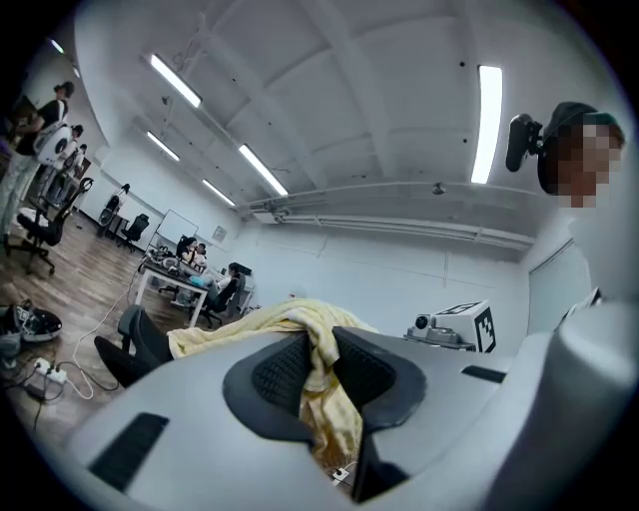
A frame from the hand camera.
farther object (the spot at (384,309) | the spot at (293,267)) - the spot at (293,267)
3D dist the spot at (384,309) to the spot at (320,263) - 1.57 meters
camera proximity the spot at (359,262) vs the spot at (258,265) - the spot at (359,262)
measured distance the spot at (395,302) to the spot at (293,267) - 2.31 meters
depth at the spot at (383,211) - 2.84 meters
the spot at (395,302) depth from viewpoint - 2.19 meters
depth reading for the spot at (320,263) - 3.21 meters
